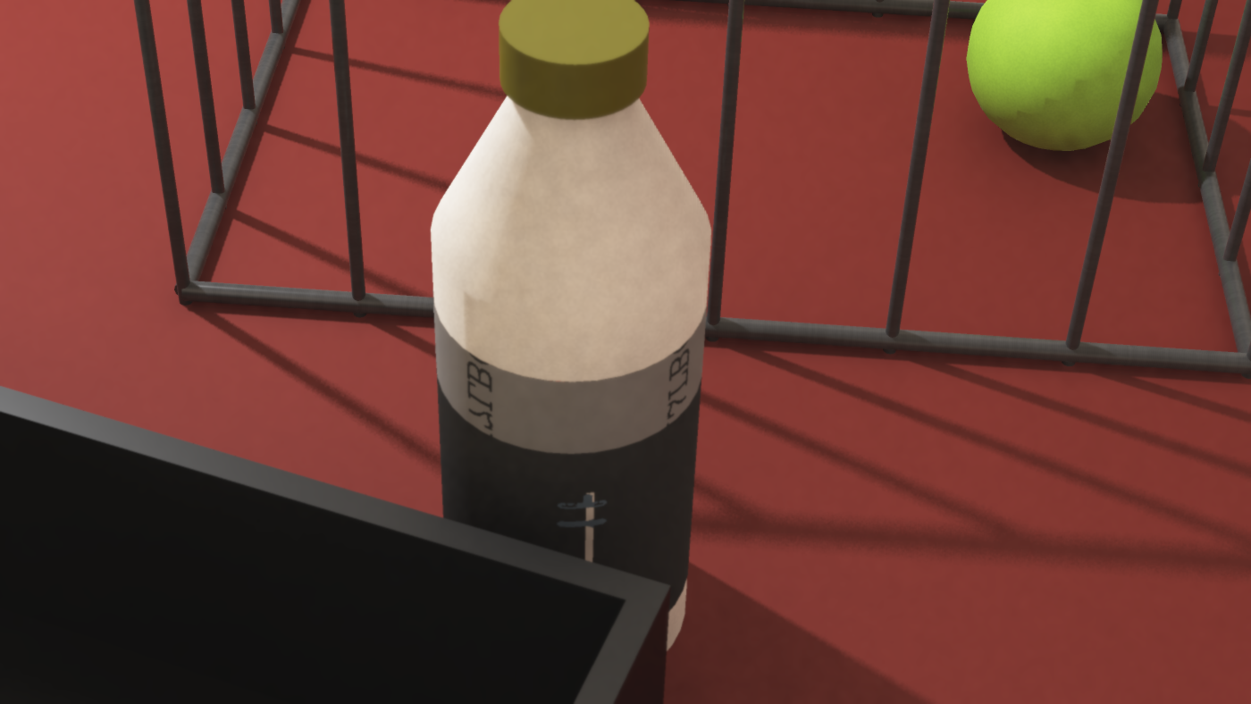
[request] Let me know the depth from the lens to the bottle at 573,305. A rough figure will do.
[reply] 419 mm
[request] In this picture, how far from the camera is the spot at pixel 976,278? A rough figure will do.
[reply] 624 mm
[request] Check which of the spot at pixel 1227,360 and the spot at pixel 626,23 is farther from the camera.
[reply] the spot at pixel 1227,360
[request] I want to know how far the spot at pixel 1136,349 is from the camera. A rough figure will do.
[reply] 590 mm
